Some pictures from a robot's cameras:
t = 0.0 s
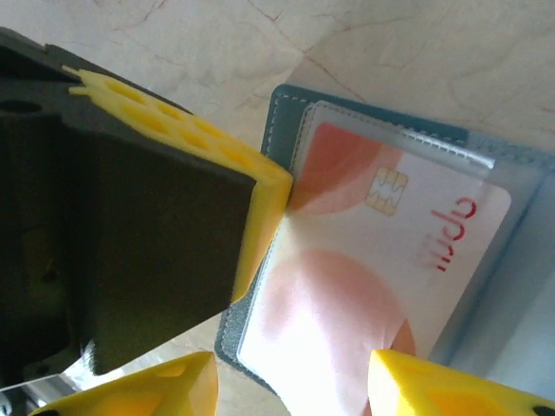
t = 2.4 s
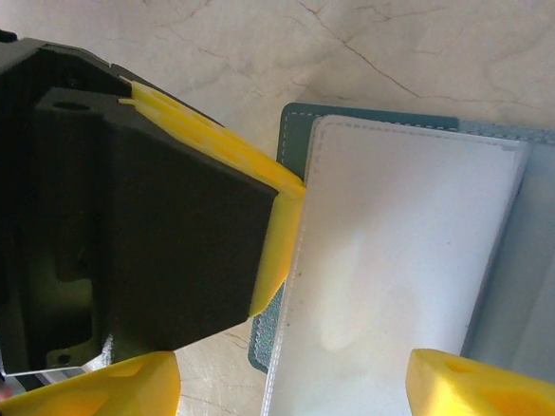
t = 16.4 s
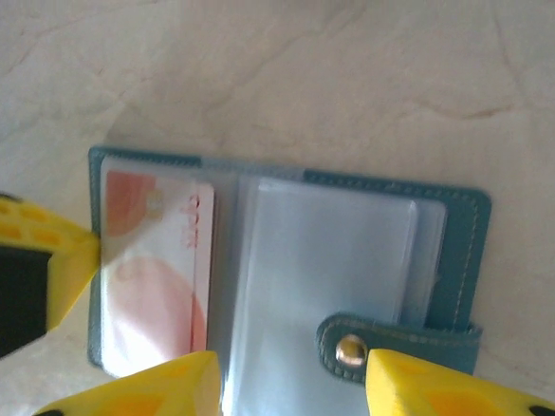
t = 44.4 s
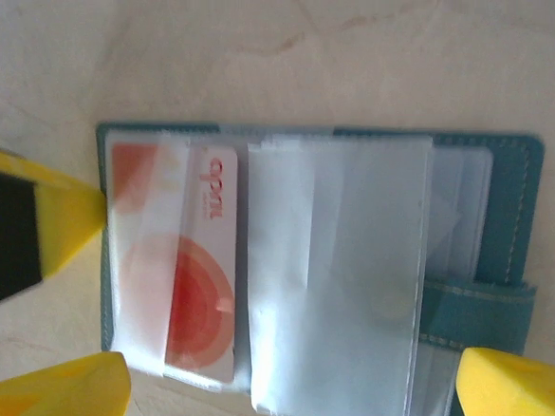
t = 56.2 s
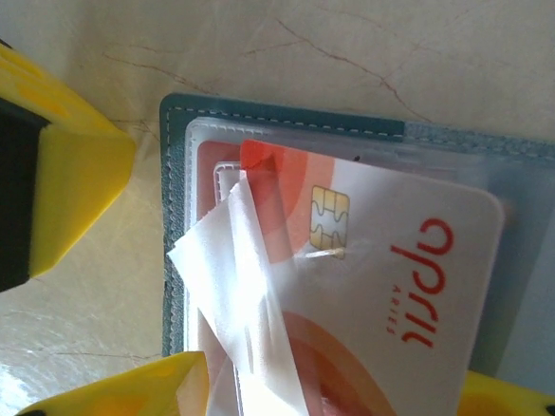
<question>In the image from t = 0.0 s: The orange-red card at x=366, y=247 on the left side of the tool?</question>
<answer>no</answer>
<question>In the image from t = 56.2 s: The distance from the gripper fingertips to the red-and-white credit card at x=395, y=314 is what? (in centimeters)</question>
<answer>4.5 cm</answer>
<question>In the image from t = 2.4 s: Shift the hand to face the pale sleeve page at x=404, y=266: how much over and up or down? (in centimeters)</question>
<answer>3.5 cm right, 1.2 cm up</answer>
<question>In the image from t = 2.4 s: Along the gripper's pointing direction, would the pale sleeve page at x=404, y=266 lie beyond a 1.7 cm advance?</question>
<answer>yes</answer>
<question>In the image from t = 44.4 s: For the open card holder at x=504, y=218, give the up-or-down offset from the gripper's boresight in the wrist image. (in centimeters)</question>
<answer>2.8 cm up</answer>
